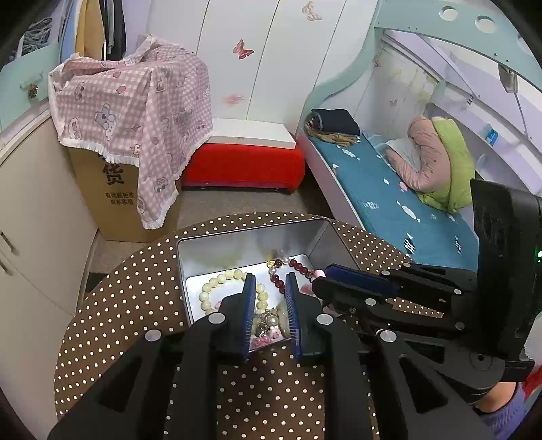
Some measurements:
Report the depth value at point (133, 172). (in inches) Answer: It's about 26.0 in away.
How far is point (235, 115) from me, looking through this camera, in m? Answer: 1.275 m from the camera.
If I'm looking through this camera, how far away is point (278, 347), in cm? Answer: 17.4 cm.
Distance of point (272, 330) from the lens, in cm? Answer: Looks like 18.1 cm.
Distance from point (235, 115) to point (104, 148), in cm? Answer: approx 97.9 cm
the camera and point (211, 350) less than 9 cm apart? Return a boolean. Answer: true
